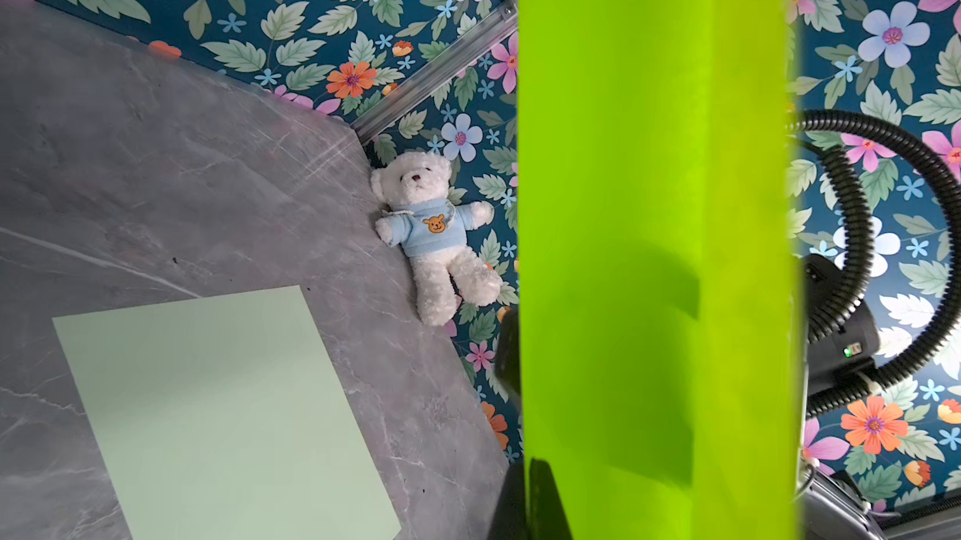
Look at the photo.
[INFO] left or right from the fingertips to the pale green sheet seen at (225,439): Left.
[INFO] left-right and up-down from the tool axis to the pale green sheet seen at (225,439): Left 28 cm, then down 20 cm.
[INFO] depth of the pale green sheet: 35 cm.
